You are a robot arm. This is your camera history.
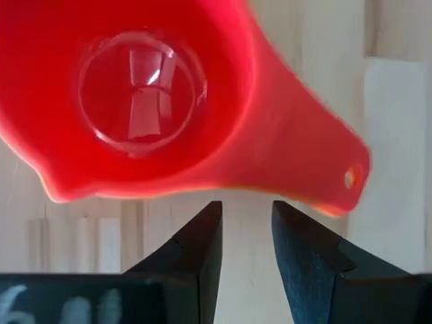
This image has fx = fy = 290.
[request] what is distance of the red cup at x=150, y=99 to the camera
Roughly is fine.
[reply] 127 millimeters.
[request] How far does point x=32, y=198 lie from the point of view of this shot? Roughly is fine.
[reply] 132 millimeters.
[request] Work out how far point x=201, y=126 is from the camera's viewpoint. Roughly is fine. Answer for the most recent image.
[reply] 123 millimeters.
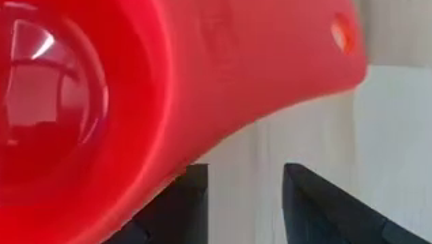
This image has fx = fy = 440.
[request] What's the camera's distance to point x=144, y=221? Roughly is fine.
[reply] 74 millimeters.
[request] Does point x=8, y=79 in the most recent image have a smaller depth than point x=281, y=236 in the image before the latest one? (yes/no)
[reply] No.
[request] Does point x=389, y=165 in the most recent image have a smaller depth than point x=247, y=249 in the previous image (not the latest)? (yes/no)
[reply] No.
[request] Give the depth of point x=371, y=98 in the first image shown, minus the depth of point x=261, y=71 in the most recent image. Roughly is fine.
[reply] 76 millimeters.
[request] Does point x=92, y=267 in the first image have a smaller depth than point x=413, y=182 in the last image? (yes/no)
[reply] Yes.
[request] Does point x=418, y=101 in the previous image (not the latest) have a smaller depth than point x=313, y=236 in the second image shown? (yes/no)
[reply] No.
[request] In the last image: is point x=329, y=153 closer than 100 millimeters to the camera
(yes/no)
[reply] No.
